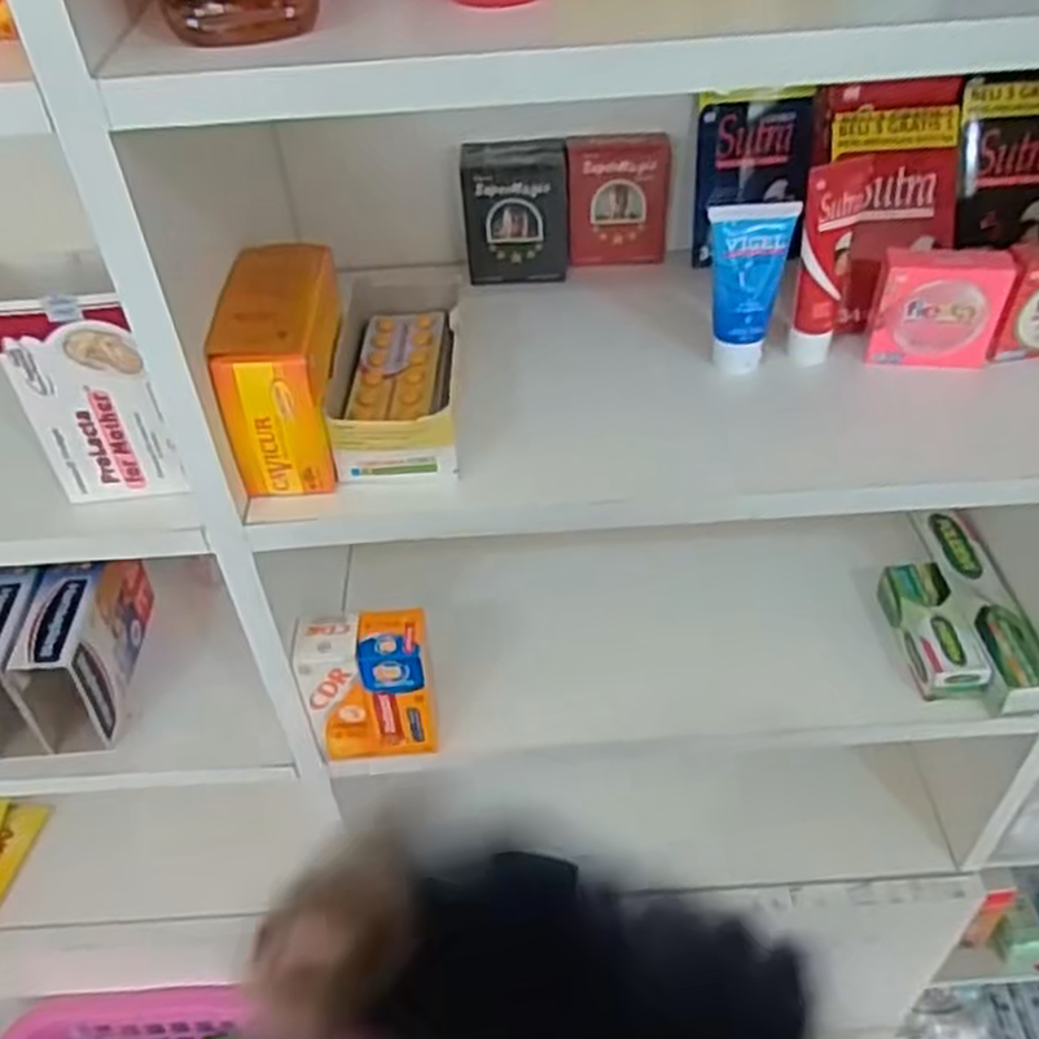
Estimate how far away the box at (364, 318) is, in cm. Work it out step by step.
Endpoints: (392, 283), (391, 477)
True size ~ 10.8 cm
Apparent size = sqrt((392 - 391)**2 + (477 - 283)**2) = 194 px
Focal length ~ 950 px
Distance = focal length * true size / apparent size = 950 * 10.8 / 194 = 52.9 cm
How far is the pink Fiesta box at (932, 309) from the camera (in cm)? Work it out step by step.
Endpoints: (872, 309), (1004, 308)
True size ~ 7.4 cm
Apparent size = sqrt((1004 - 872)**2 + (309 - 308)**2) = 132 px
Distance = focal length * true size / apparent size = 950 * 7.4 / 132 = 53.3 cm
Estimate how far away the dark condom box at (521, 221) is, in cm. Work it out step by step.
Endpoints: (514, 141), (514, 284)
True size ~ 9.3 cm
Apparent size = 284 - 141 = 143 px
Distance = focal length * true size / apparent size = 950 * 9.3 / 143 = 61.8 cm
